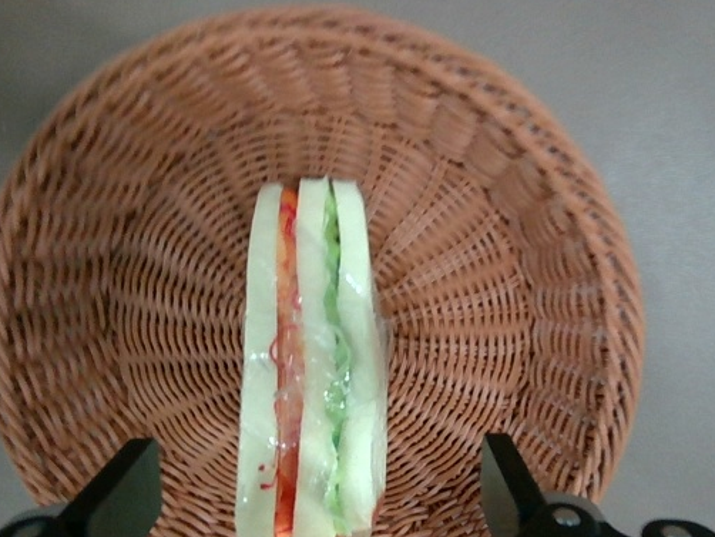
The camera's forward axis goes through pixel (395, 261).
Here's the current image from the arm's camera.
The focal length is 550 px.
Measured from the camera, what are the coordinates of the sandwich along x right, y down, z forward? Please use cm. -> [-2.9, 4.1, 20.0]
